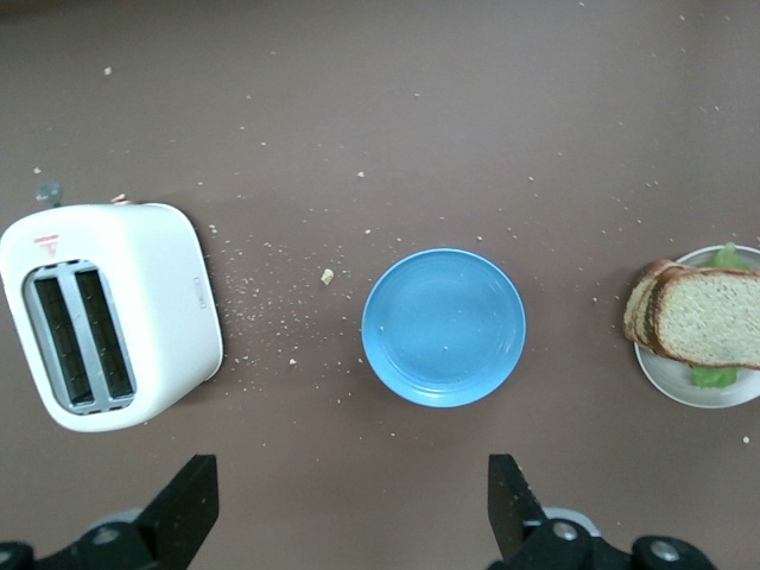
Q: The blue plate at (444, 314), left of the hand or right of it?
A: right
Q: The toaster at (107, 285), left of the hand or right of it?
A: left
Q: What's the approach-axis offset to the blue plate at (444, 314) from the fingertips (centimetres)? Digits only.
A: 40.9
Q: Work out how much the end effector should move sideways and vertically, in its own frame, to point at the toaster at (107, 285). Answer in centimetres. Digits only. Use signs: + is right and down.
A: -24.7, -4.4
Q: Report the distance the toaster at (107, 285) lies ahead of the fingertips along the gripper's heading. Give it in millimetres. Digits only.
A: 265
